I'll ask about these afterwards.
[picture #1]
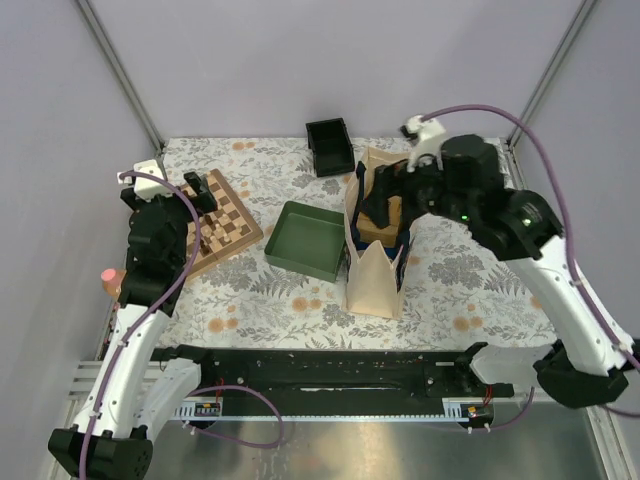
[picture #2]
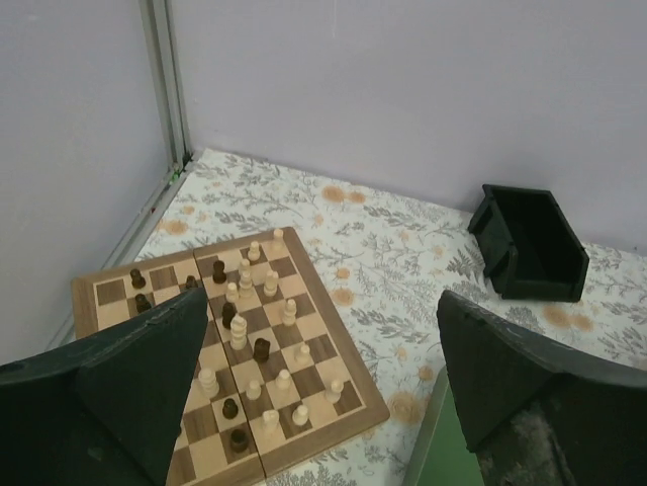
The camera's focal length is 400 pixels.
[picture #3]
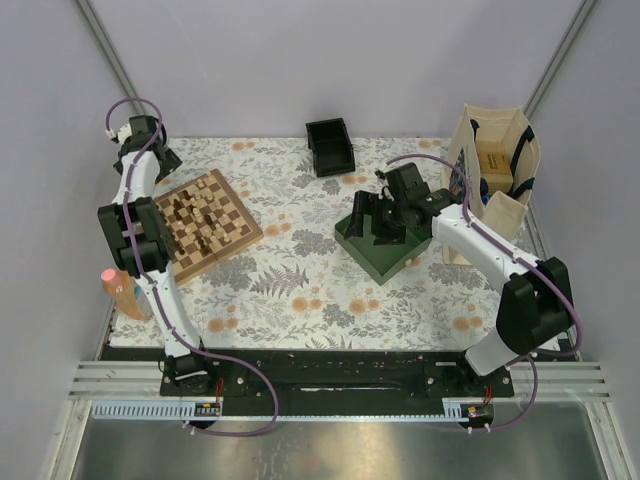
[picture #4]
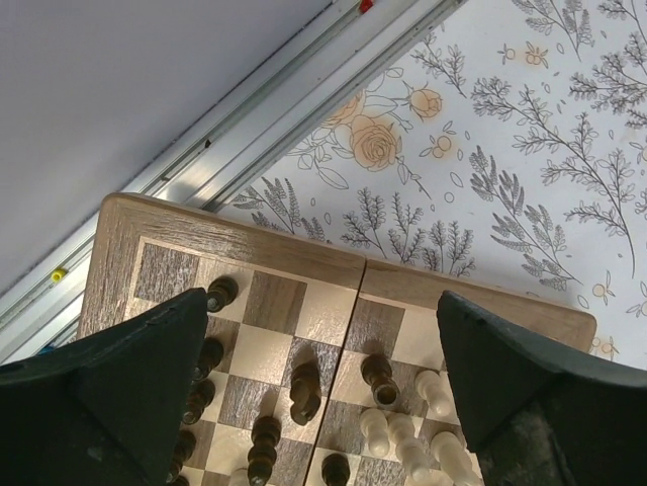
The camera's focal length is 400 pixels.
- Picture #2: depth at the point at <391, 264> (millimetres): 589
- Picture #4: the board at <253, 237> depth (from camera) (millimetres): 210
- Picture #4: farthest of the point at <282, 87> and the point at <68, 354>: point at <282, 87>
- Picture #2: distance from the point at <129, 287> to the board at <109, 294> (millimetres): 23
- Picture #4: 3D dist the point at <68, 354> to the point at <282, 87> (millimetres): 231
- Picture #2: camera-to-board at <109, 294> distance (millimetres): 462
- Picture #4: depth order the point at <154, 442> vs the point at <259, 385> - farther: point at <259, 385>
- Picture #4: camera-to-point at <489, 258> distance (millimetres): 245
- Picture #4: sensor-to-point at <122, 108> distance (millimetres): 179
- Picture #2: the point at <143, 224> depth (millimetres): 627
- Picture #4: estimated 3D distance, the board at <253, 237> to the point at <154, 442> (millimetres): 121
